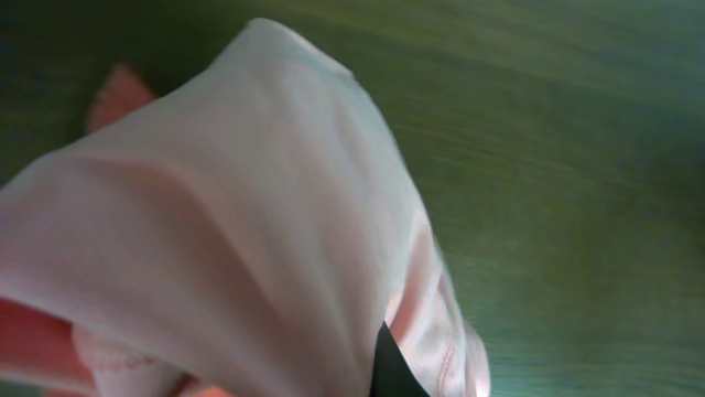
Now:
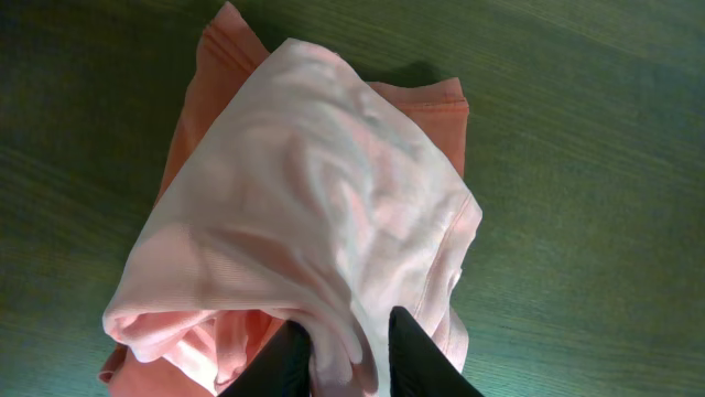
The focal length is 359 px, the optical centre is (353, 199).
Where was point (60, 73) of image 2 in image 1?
out of view
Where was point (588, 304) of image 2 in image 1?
[520, 314]
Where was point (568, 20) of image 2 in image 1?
[465, 48]
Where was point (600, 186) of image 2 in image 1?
[516, 199]
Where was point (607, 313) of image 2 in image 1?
[538, 319]
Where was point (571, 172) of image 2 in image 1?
[486, 189]
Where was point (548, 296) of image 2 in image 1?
[480, 311]
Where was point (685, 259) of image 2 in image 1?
[601, 257]
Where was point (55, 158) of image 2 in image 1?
out of view
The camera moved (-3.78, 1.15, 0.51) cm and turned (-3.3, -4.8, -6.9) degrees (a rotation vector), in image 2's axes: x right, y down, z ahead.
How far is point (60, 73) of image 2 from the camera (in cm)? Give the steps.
Same point in image 1: out of view, so can't triangulate
Estimated depth ≈ 24.7 cm
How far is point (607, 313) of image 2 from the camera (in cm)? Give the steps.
Same point in image 1: (538, 319)
Lens distortion: small
Without the rotation = (538, 319) rotated by (3.3, 4.8, 6.9) degrees = (558, 325)
Shift in x = 558 − 607 = -49 px
Pixels from centre = 558 − 353 = 205 px
Depth = (focal length × move right − pixels from centre × move ahead) / shift = (359 × (-3.78) − 205 × 0.51) / (-49) = (-1357.02 − 104.55) / (-49) = -1461.57 / (-49) = 29.8 cm
